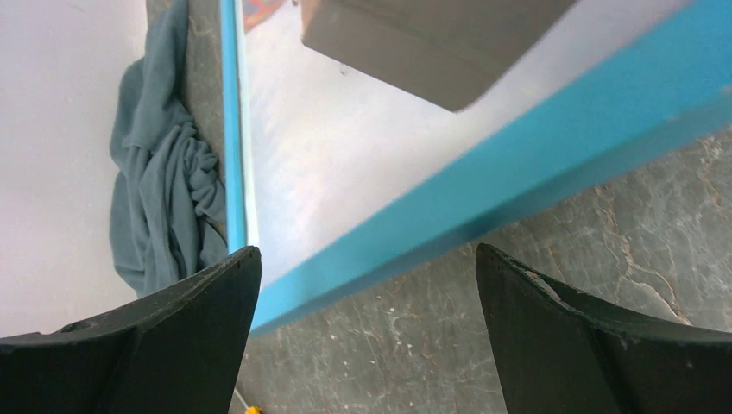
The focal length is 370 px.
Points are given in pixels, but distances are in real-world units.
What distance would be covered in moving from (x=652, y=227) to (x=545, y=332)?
0.534 ft

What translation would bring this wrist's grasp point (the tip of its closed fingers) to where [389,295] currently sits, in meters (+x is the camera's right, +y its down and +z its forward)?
(0.017, 0.054, 0.161)

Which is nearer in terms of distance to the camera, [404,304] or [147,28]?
[404,304]

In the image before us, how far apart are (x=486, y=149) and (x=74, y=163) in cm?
59.4

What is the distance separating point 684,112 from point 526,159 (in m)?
0.032

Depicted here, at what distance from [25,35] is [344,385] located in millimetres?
588

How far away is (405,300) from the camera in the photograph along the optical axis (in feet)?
0.989

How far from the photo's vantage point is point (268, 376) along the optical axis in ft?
1.339

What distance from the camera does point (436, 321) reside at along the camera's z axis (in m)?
0.285

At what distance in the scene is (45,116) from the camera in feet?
1.590

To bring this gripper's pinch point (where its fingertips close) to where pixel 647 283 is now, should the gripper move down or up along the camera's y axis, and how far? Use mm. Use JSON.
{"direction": "down", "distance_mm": 23}

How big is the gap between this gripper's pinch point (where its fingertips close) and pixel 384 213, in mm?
23

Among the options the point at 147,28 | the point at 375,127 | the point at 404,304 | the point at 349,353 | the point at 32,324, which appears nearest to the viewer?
the point at 375,127

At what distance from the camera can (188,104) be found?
49.8 centimetres

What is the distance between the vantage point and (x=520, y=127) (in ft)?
0.314

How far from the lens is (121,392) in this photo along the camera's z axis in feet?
0.216

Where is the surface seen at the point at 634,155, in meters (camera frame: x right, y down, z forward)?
(0.060, -0.012, 0.085)

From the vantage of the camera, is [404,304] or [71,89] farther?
[71,89]

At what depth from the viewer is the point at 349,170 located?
0.610 ft

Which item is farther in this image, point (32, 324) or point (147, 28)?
point (147, 28)

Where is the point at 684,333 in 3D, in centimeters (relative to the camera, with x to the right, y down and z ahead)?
(5.6, 2.2, 6.6)

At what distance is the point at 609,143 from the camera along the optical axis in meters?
0.080

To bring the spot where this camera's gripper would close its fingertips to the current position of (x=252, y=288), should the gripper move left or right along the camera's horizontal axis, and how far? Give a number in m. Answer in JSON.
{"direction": "left", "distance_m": 0.042}

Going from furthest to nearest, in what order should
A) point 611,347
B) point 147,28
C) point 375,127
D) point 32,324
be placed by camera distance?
point 147,28
point 32,324
point 375,127
point 611,347

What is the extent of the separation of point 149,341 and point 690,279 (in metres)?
0.245

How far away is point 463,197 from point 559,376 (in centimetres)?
5.1

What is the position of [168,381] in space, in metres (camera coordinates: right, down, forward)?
(-0.044, 0.038, 0.081)
